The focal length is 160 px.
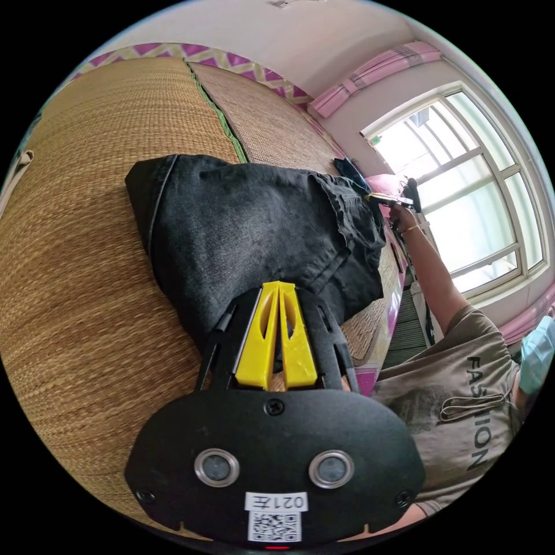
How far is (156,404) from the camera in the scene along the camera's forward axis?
80mm

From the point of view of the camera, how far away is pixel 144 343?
0.091 meters

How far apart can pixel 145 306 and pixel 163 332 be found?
25mm

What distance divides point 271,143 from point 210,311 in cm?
41.8

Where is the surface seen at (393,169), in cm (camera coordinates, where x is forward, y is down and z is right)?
(109.7, -106.3, 108.1)

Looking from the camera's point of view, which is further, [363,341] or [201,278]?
[363,341]

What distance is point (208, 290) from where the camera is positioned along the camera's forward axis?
0.383 feet

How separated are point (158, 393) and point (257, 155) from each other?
37.2cm

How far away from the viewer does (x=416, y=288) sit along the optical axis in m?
1.261

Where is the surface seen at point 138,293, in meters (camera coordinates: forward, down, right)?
(0.098, 0.009, -0.110)

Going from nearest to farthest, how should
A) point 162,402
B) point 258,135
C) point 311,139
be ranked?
1. point 162,402
2. point 258,135
3. point 311,139

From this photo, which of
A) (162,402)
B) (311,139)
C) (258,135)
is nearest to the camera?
(162,402)

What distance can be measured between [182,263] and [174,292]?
0.022 meters

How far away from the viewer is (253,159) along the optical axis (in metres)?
0.243

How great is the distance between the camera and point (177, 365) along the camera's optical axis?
0.103m

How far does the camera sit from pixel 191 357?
0.113 m

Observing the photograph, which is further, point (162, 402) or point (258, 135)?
point (258, 135)

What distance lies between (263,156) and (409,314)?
6.102 ft

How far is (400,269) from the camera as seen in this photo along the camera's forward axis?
800 mm

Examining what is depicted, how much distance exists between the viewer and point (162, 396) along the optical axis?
3.35 inches

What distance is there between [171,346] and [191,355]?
0.71 inches

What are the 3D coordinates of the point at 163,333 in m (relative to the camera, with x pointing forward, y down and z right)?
(0.104, 0.040, -0.090)
